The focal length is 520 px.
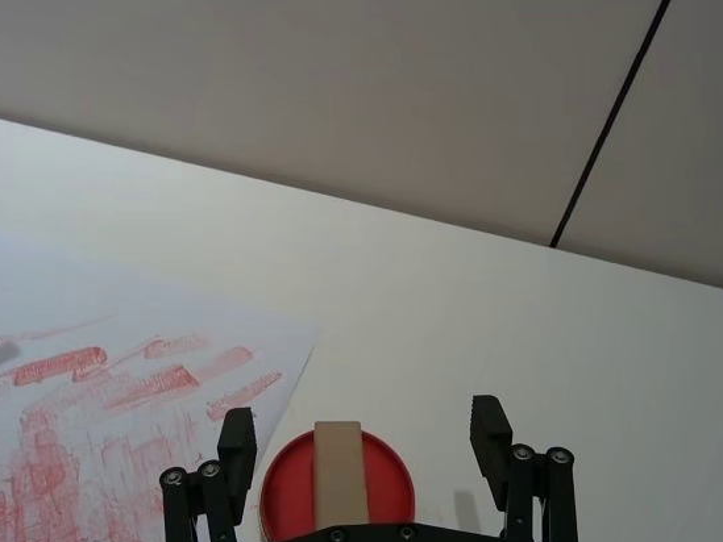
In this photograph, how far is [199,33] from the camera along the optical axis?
13.79 inches

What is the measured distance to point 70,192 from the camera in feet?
1.18

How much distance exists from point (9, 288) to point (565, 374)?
0.32m

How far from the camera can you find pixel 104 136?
16.75 inches

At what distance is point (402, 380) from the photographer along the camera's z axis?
10.86 inches

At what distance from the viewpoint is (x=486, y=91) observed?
0.32 meters

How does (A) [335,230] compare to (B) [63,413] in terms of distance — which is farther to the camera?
(A) [335,230]

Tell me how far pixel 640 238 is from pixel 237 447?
304mm

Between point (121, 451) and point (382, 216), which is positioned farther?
point (382, 216)

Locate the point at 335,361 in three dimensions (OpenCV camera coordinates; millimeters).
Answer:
(-14, 49, 281)

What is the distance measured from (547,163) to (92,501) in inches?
12.28

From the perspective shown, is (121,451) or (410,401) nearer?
(121,451)

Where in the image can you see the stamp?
[339, 471]

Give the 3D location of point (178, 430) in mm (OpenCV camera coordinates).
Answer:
(-88, 77, 245)

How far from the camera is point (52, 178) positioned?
371 mm

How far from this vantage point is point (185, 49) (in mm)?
360

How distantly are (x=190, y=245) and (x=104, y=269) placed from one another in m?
0.05

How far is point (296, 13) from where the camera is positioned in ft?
1.06
